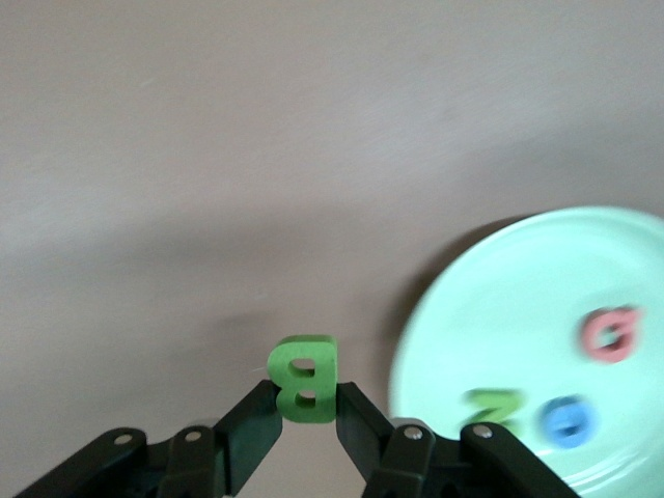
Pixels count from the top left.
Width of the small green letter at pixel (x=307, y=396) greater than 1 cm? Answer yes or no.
Yes.
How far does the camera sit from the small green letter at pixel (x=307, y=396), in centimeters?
15.0 cm.
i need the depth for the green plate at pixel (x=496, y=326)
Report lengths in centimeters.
23.7 cm.
